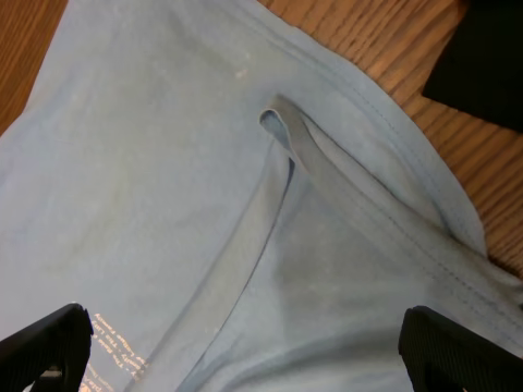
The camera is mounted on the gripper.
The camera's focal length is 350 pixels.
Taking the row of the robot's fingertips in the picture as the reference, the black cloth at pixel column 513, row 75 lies above it.
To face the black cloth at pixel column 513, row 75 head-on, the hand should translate 12 cm to the right and 5 cm up.
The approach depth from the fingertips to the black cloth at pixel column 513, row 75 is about 9 cm.
